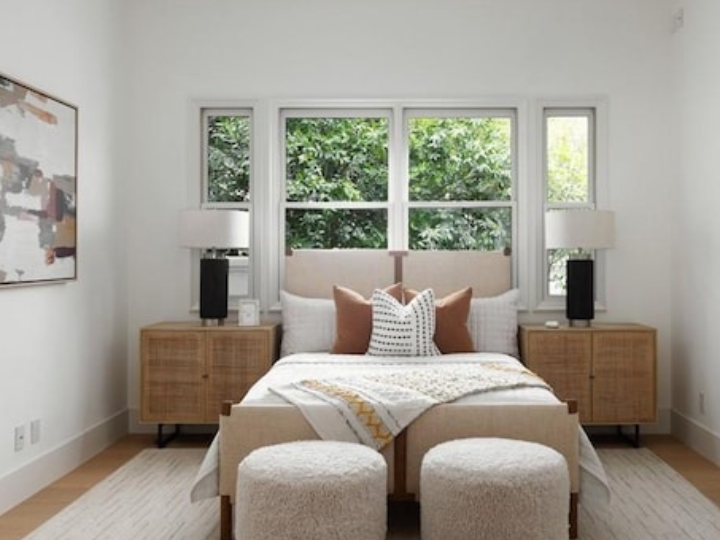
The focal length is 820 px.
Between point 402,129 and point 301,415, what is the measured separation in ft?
8.90

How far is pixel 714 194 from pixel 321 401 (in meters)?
2.68

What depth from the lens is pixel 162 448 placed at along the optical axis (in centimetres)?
505

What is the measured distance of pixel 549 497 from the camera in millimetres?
2732

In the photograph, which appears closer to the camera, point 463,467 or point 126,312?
point 463,467

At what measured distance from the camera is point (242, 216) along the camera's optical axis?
5223 millimetres

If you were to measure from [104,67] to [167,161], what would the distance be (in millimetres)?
729

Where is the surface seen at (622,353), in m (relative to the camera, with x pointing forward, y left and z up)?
(4.96, -1.60, -0.51)

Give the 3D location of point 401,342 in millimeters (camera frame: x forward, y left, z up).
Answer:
(4674, -236, -413)

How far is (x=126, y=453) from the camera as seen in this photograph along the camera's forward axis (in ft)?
16.1

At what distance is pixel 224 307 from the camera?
16.9ft

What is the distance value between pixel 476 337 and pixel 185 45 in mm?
2729

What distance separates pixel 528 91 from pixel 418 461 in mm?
3003

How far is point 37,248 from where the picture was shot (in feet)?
13.4

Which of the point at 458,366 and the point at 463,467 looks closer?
the point at 463,467

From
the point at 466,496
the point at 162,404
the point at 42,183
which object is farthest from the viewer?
the point at 162,404

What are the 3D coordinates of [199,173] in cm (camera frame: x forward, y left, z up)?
(556, 108, 64)

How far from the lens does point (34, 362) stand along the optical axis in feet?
13.4

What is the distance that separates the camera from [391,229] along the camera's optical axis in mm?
5552

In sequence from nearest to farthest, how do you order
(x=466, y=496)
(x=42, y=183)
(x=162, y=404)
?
(x=466, y=496), (x=42, y=183), (x=162, y=404)

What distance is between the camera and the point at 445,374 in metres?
3.90

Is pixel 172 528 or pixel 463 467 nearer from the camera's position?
pixel 463 467

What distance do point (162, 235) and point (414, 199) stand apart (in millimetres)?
1707
